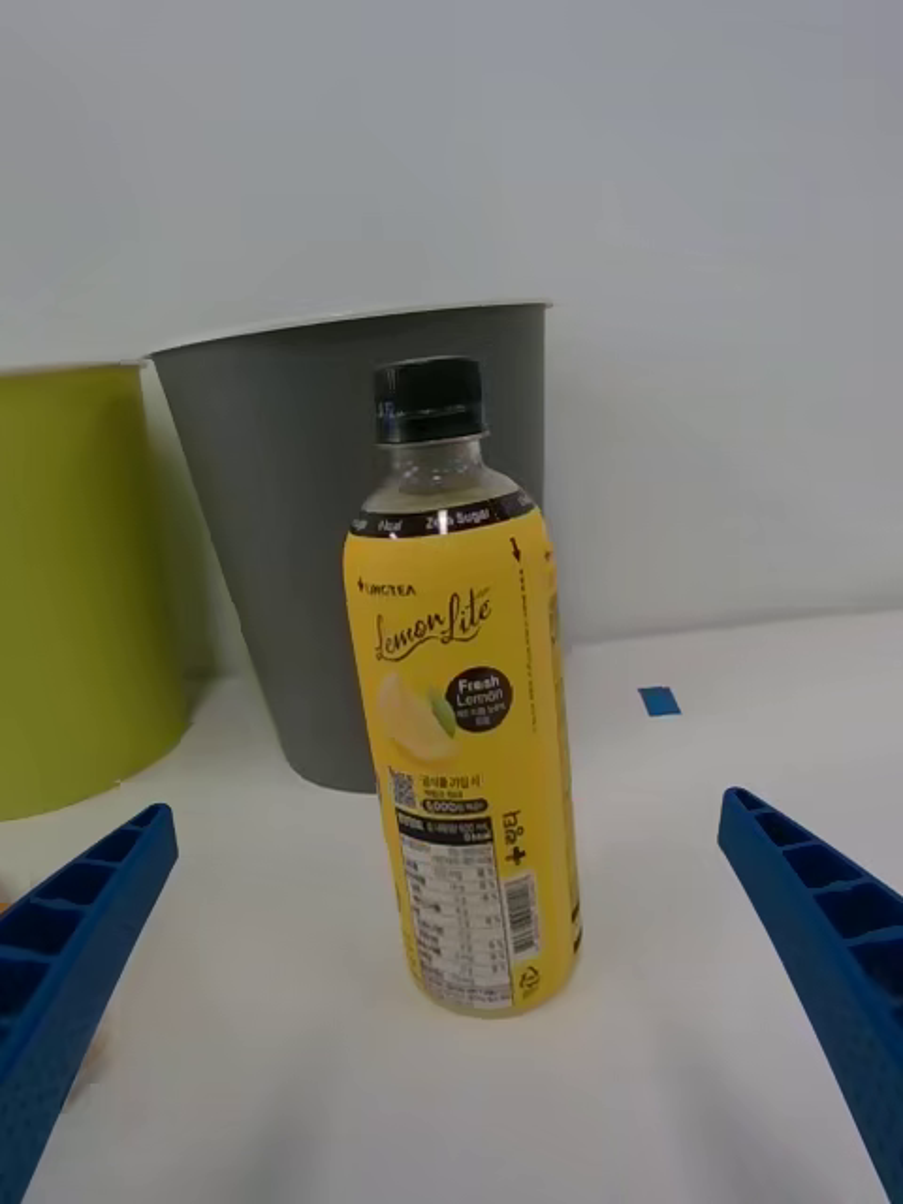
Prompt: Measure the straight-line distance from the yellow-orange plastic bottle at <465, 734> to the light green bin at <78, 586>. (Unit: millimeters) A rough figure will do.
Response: 272 mm

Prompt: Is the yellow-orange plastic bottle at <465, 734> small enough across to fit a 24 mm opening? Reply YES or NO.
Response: NO

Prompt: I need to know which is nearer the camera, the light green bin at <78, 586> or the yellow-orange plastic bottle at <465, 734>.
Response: the yellow-orange plastic bottle

